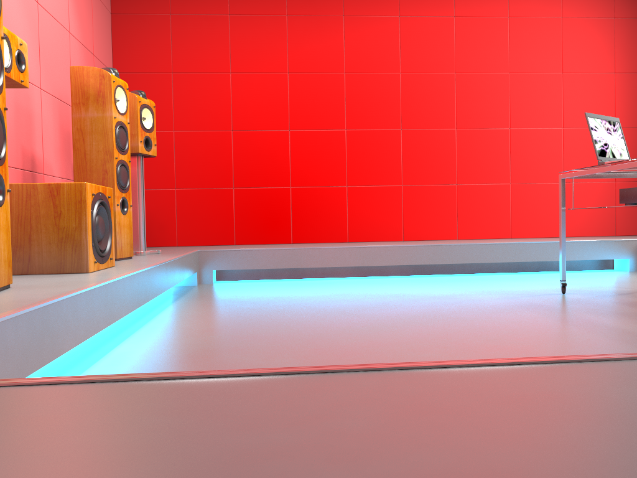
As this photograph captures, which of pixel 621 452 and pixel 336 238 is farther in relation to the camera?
pixel 336 238

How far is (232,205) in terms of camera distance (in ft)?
15.8

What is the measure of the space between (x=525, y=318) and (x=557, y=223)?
119 inches

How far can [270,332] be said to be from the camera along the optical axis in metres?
2.19

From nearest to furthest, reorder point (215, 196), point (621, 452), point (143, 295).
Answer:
point (621, 452)
point (143, 295)
point (215, 196)

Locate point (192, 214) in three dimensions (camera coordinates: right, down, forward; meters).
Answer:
(-1.10, -0.21, 4.80)

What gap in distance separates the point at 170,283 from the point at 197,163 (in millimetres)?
2074

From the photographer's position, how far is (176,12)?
4.75m

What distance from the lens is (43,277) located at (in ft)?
6.65

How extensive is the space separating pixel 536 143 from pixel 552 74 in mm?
643

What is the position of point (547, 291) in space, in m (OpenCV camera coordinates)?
(1.34, 0.31, 3.24)

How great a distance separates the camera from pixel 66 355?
73.9 inches

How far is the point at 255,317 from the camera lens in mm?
2562

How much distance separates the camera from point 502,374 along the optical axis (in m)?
0.64

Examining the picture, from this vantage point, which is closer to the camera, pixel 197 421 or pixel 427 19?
pixel 197 421

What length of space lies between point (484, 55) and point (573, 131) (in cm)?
108

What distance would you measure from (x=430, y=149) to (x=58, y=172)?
3.05 meters

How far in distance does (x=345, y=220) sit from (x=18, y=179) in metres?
2.70

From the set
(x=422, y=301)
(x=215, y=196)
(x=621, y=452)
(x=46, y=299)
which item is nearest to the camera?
(x=621, y=452)

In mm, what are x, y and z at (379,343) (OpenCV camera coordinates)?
(216, 370, 1945)

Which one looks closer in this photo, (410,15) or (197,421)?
(197,421)

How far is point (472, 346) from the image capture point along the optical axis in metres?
1.87

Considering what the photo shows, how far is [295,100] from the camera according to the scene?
15.9ft
